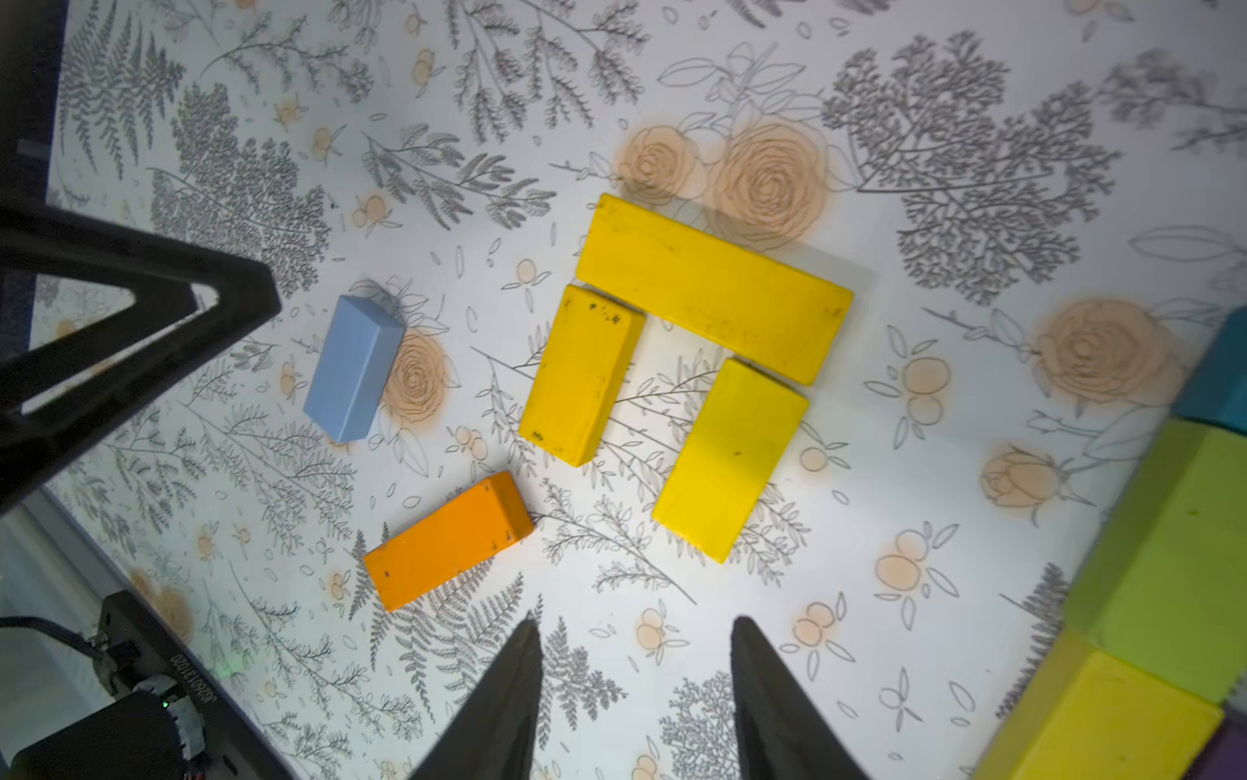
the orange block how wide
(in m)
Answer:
0.03 meters
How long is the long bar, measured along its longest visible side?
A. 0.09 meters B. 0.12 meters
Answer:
A
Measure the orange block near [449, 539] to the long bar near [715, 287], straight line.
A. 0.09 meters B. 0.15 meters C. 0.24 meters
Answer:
B
